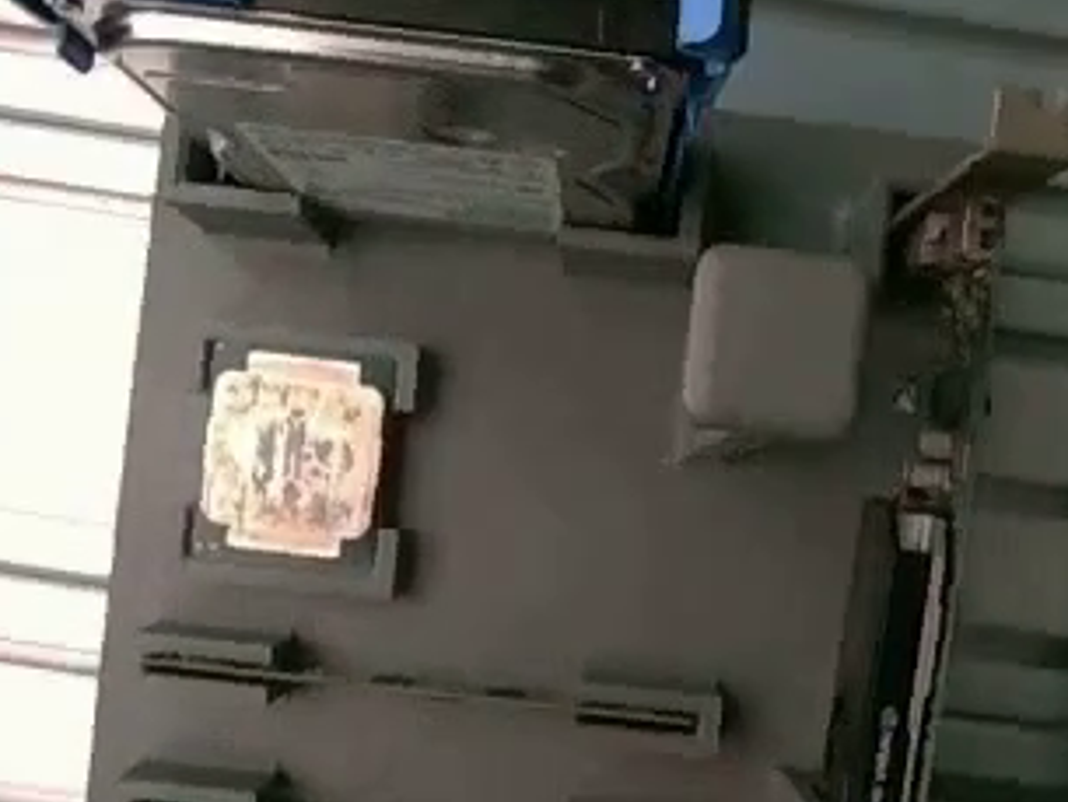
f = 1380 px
**Question:** teleop here, will the processor chip fit between the pads at 2 cm open?
**Answer:** No.

**Question:** In this picture, how far from the camera is the hard drive @ (x=372, y=68)?
**Answer:** ~21.8 cm.

